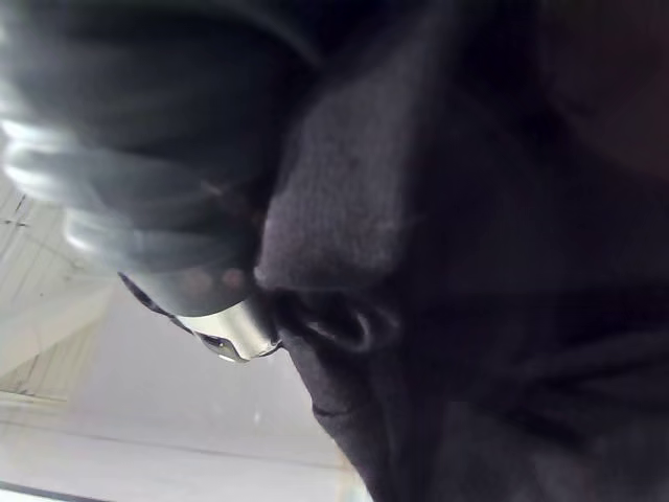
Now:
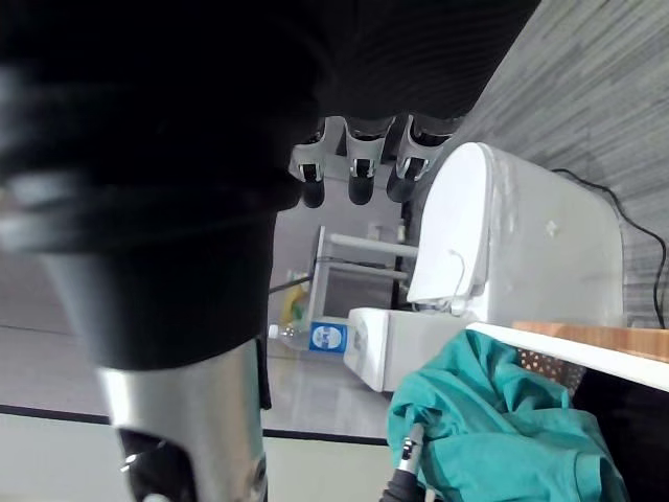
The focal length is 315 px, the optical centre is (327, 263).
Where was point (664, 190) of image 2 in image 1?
out of view
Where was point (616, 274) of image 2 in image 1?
out of view
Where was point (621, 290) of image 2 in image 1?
out of view
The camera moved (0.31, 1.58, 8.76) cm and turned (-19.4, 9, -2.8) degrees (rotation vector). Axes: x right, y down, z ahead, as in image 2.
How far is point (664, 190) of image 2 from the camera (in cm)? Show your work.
Same point in image 1: out of view, so can't triangulate
Depth by eye: about 67.7 cm
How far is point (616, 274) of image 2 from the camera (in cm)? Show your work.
Same point in image 1: out of view, so can't triangulate
Depth by eye: about 76.7 cm
